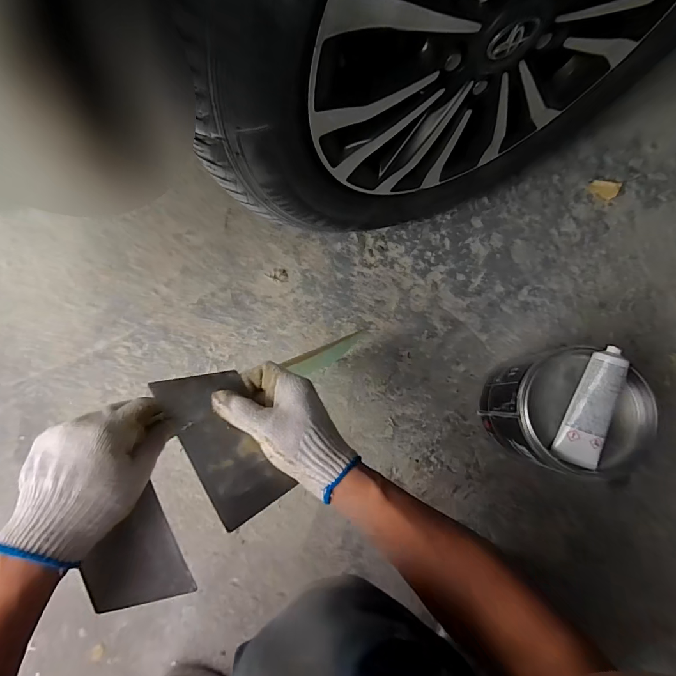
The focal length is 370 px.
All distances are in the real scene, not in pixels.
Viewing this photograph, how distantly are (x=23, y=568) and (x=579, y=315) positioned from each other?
27.95 inches

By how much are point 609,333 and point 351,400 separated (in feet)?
1.384

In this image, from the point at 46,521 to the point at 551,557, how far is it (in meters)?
0.629

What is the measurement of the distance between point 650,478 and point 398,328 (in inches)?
16.98

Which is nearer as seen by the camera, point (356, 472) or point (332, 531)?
point (356, 472)

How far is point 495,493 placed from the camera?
1.850ft

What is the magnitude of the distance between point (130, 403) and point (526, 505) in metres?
0.558

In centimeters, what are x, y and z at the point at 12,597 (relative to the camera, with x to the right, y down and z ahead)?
(-20.6, 16.4, 23.7)

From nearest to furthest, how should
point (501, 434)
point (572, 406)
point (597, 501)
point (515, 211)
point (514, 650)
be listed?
point (514, 650) < point (572, 406) < point (501, 434) < point (597, 501) < point (515, 211)

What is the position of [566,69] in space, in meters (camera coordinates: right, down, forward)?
(0.275, -0.322, 0.449)

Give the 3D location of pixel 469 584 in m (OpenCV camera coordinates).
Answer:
(0.103, 0.194, 0.294)

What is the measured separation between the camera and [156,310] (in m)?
0.628

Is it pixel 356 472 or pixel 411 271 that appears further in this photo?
pixel 411 271

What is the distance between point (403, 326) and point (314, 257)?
18.8 cm

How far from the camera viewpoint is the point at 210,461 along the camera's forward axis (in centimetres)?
32.5

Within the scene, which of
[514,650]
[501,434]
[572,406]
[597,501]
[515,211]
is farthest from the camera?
[515,211]

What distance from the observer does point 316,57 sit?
0.273 meters

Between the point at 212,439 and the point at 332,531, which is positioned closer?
the point at 212,439

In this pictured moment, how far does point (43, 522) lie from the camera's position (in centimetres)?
25.6

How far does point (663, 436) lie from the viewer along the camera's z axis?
0.563 meters

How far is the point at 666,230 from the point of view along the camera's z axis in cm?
61.2

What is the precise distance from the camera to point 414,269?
2.026 ft

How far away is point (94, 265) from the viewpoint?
645mm
